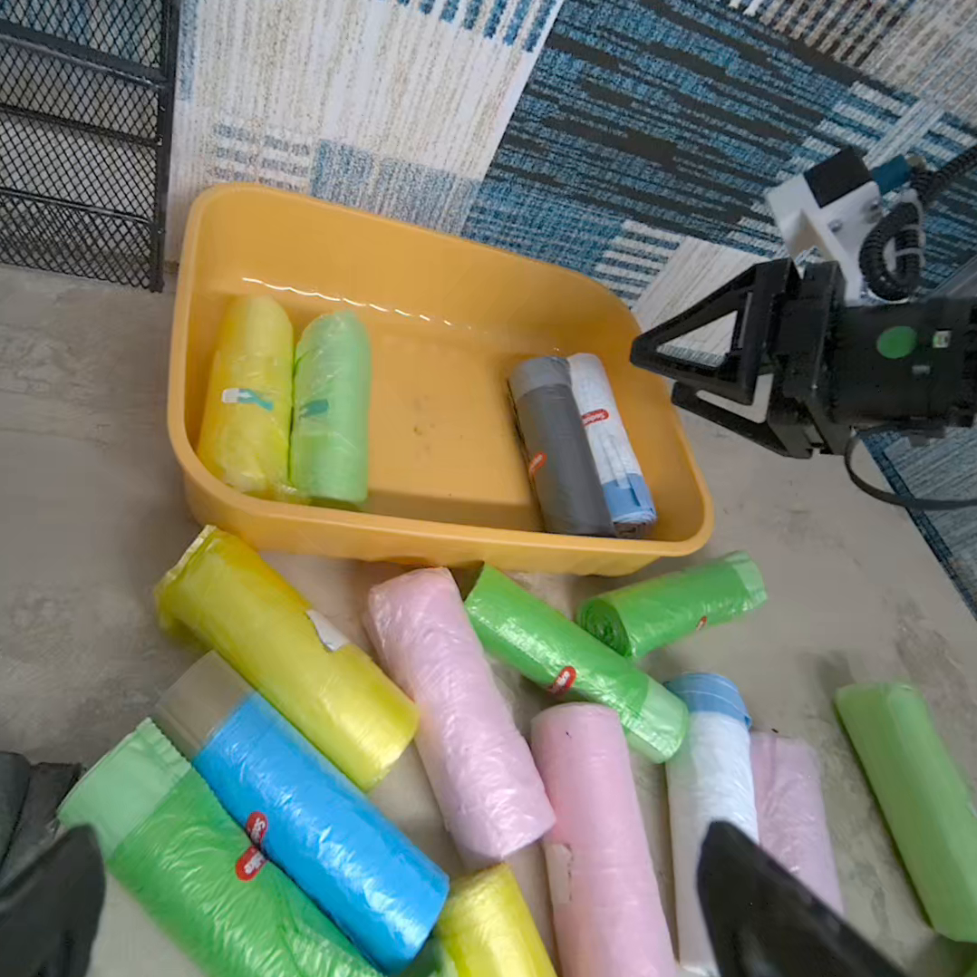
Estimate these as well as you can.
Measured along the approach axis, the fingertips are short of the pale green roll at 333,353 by 31 cm.
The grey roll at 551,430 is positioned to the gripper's right.
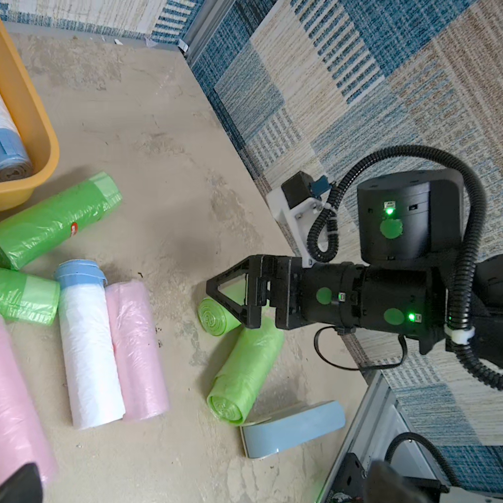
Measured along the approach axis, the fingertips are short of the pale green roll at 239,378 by 23 cm.
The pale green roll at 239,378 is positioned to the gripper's right.
